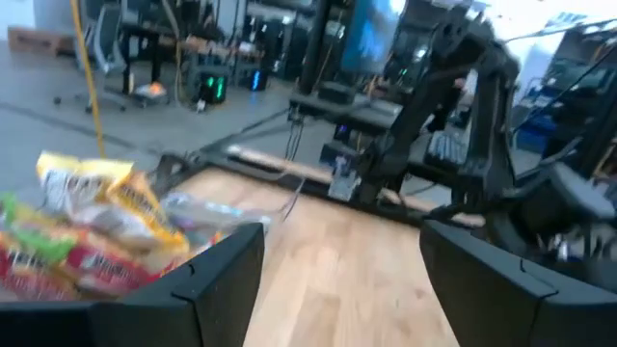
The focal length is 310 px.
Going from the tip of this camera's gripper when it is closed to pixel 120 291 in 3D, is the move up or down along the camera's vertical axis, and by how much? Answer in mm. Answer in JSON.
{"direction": "down", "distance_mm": 96}

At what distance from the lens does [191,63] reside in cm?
445.1

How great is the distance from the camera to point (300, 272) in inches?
17.81

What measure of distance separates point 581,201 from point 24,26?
263.66 inches

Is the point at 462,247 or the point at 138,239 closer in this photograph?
the point at 462,247

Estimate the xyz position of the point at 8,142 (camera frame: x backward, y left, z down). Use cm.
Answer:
(-235.6, 230.7, -26.4)

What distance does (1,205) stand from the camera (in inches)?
10.98

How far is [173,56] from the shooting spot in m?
4.27

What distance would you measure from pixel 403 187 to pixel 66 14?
6176 mm

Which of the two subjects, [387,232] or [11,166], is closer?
[387,232]

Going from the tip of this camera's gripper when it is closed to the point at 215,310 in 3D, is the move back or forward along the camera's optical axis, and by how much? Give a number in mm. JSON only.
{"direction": "back", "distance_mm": 41}

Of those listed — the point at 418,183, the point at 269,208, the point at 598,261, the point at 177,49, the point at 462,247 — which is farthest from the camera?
the point at 177,49

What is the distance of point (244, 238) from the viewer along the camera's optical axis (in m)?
0.09

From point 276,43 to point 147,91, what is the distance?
7.983 ft

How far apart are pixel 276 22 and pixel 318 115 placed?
492.2 centimetres

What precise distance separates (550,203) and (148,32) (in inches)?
184.73

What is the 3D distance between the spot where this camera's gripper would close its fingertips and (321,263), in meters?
0.39

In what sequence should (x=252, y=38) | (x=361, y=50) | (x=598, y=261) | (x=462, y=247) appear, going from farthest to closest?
(x=252, y=38)
(x=361, y=50)
(x=598, y=261)
(x=462, y=247)

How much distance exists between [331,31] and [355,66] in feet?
0.49

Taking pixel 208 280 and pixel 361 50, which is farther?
pixel 361 50

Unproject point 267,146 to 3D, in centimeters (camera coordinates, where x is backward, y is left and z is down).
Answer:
(-363.7, 50.6, -35.7)

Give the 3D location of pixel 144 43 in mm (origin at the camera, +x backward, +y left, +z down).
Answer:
(-4116, 2220, -1768)

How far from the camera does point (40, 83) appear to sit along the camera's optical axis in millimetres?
3738

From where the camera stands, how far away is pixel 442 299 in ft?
0.30

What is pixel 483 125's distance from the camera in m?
0.43

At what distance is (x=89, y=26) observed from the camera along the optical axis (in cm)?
320.9

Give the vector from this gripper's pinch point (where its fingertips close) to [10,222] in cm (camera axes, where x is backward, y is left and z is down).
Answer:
(-15.9, 27.2, 2.0)
